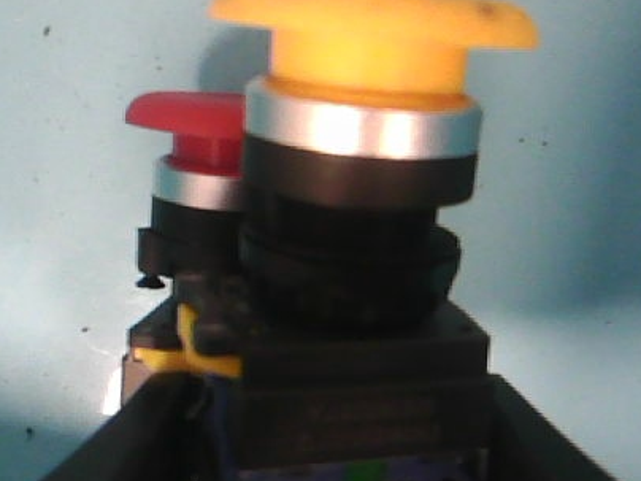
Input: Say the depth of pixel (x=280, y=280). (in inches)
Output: 3.7 in.
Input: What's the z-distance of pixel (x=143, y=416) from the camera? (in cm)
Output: 9.6 cm.
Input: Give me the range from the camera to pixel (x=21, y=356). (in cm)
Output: 17.9 cm.
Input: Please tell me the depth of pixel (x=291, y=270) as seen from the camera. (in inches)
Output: 3.6 in.
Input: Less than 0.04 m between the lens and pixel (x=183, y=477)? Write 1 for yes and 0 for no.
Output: 0
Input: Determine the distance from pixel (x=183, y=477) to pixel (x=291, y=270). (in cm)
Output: 2.6 cm.
